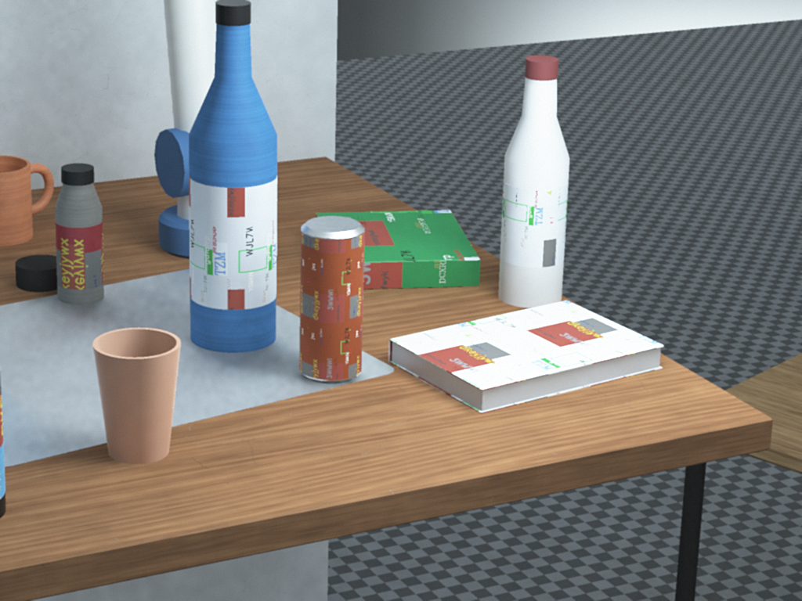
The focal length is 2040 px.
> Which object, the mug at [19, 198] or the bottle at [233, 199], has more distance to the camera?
The mug
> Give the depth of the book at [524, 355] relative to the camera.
1.74 metres
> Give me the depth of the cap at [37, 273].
1.91 metres
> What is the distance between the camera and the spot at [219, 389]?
1.70 metres
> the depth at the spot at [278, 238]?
2.09 metres
